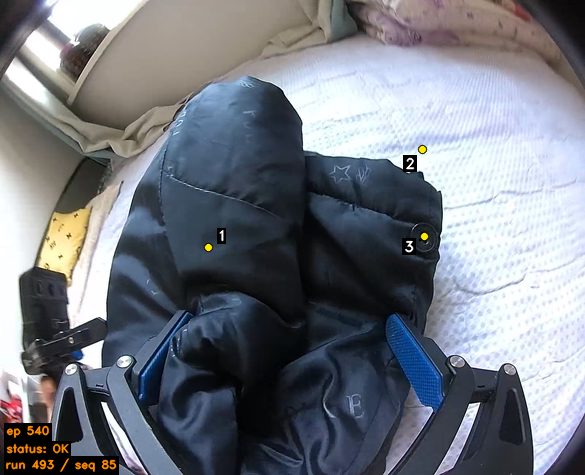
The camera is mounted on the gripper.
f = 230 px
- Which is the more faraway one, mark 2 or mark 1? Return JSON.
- {"answer": "mark 2"}
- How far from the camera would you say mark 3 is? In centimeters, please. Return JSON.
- {"answer_cm": 9.7}
